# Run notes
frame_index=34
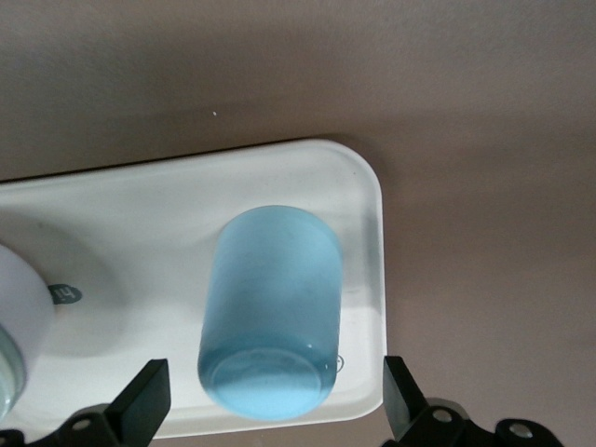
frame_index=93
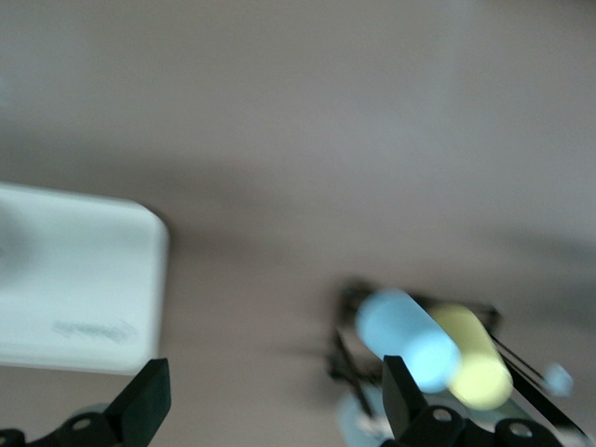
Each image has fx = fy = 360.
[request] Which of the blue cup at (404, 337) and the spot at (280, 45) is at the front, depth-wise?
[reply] The blue cup at (404, 337).
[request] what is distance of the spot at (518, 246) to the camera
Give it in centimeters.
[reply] 50.6 centimeters.
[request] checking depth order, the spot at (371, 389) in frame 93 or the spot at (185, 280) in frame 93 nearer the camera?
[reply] The spot at (371, 389) in frame 93.
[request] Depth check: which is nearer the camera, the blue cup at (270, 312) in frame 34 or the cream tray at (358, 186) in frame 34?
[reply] The blue cup.
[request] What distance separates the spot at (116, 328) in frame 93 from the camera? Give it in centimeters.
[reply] 46.6 centimeters.
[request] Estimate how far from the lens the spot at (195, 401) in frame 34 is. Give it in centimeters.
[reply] 28.5 centimeters.
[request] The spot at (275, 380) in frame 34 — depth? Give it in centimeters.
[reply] 13.6 centimeters.
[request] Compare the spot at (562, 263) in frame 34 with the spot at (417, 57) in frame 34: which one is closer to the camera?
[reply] The spot at (417, 57) in frame 34.
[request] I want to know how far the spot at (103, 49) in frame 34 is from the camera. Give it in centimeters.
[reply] 16.2 centimeters.
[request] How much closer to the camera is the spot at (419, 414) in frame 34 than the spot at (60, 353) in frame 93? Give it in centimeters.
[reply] 35.8 centimeters.
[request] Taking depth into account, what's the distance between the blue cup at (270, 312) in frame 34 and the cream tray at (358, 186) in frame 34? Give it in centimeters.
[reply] 8.7 centimeters.
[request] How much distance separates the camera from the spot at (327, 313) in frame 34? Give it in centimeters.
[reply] 15.7 centimeters.
